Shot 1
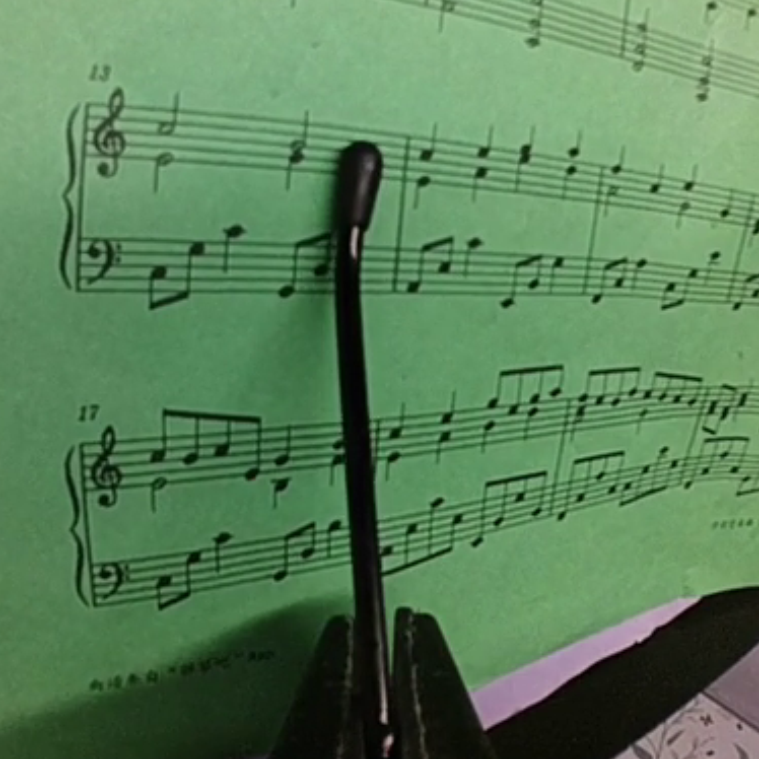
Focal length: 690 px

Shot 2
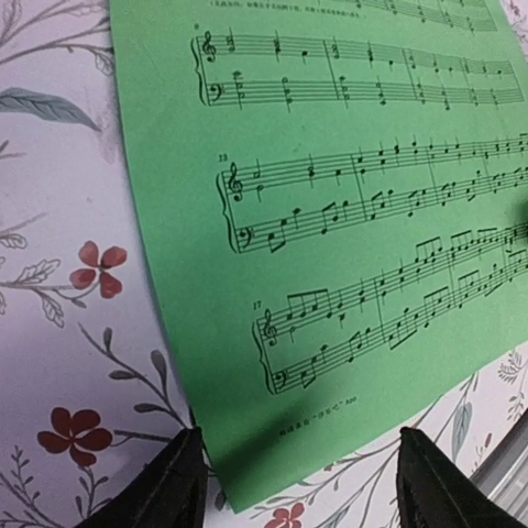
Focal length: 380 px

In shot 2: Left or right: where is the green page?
Right.
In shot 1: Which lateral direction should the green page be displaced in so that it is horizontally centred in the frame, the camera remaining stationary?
Left.
